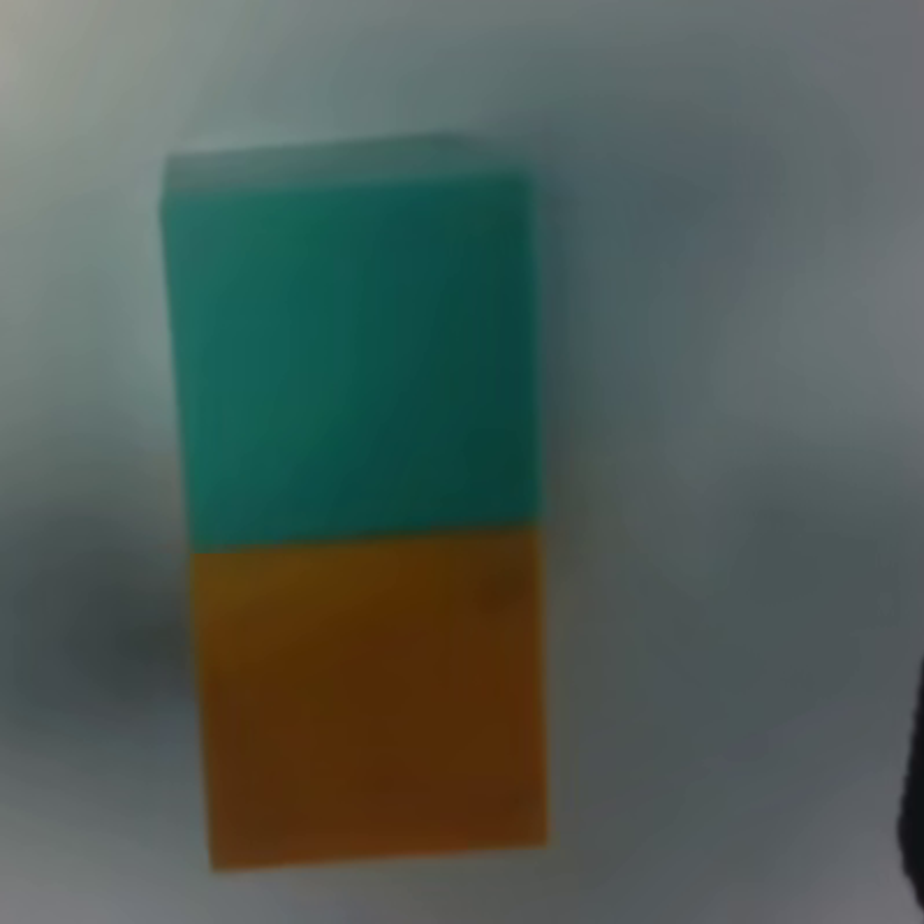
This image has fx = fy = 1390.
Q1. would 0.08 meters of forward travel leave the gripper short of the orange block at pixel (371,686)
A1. no

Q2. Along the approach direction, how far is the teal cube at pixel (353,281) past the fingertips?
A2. About 4.6 centimeters, forward only.

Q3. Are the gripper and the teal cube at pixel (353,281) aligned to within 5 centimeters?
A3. yes

